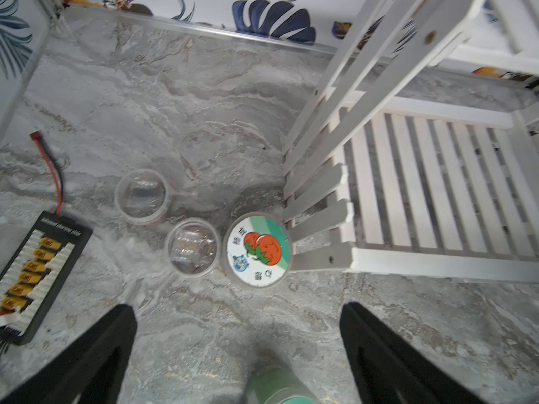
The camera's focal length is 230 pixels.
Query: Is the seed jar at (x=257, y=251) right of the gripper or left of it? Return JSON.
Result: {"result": "right"}
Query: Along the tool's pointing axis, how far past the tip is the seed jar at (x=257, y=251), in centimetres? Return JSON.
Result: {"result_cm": 14.1}
